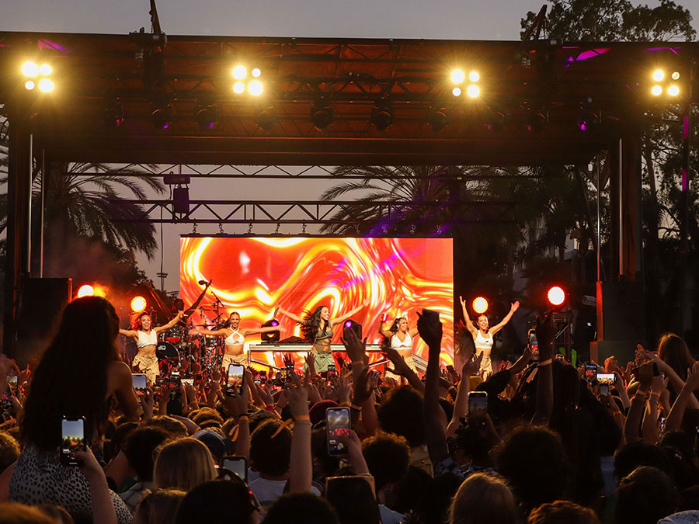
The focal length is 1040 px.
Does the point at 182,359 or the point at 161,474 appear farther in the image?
the point at 182,359

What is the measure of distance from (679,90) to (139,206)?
20.5 m

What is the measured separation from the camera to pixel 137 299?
61.8 ft

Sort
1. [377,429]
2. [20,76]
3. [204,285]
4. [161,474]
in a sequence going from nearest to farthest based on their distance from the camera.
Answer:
[161,474], [377,429], [20,76], [204,285]

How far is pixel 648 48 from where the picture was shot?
14.8 m

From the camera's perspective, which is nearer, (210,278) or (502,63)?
(502,63)

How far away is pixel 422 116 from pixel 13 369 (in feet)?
34.8

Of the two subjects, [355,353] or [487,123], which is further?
[487,123]

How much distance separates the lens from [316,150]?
1851cm

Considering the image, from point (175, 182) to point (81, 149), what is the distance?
7.01m

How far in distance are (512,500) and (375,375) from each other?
2.05 m

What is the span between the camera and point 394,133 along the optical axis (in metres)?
18.1

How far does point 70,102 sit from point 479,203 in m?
11.3

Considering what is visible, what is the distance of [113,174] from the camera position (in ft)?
97.4

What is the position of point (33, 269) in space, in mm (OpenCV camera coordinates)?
(-5092, 125, 16793)

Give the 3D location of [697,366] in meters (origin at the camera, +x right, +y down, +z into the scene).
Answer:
(1.64, 0.49, 4.87)

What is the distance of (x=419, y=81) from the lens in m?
15.1

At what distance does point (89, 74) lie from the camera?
14914 mm

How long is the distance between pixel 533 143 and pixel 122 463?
48.7ft

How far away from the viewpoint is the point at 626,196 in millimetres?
16776

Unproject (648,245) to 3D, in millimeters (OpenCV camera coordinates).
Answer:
(9850, -538, 34170)

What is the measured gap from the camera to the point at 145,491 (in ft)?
10.8

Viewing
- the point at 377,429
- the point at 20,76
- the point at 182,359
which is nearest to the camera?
the point at 377,429
